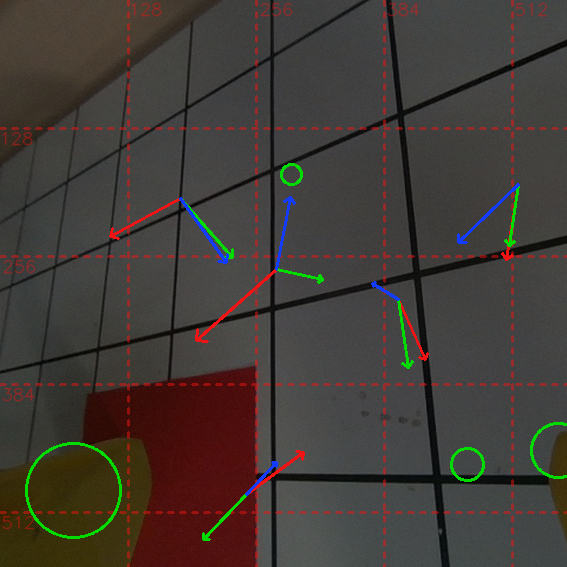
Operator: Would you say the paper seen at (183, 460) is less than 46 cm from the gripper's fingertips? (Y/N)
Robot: Y
